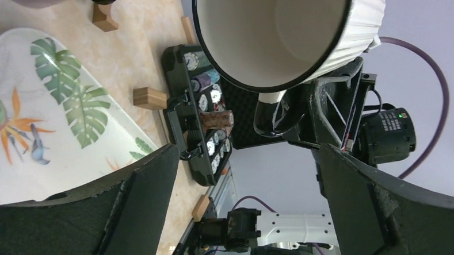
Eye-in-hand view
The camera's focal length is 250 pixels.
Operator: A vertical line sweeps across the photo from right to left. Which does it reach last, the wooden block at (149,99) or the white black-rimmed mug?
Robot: the wooden block
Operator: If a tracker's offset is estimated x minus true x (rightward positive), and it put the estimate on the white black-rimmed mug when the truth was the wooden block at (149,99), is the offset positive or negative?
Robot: positive
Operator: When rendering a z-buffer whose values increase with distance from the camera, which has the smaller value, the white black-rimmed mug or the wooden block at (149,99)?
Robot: the white black-rimmed mug
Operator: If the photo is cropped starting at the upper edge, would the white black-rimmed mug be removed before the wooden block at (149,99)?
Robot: yes
